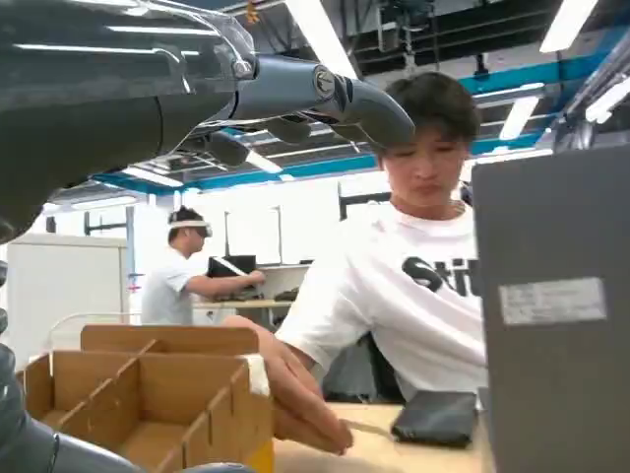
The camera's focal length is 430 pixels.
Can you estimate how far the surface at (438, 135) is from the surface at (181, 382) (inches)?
23.9 in
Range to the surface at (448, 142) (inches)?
30.1 in
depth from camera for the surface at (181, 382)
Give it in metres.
0.333 m
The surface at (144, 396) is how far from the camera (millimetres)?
343 mm
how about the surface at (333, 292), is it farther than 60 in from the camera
Nope
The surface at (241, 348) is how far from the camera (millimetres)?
351 mm
